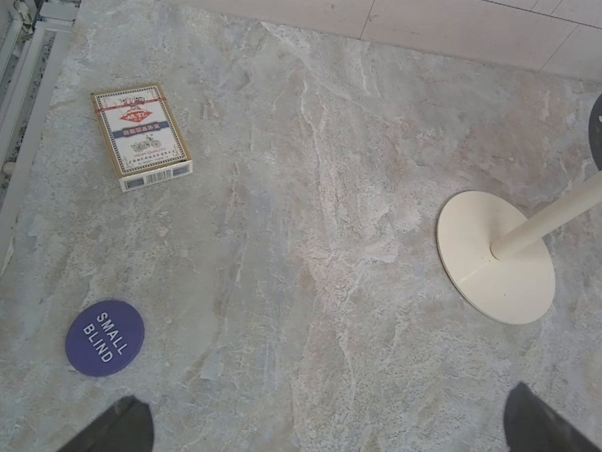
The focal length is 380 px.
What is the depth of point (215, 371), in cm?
27.1
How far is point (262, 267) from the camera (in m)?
0.318
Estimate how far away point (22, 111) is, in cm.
34.8
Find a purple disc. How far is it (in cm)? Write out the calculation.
Position in the image: (106, 329)
Edge pixels: (80, 313), (129, 362)
Span in the image = √((129 - 80)² + (362 - 313)²) = 69 px
True span ≈ 4.7 cm
Depth = focal length × true span / span in the image = 380 × 4.7 / 69 = 25.9 cm
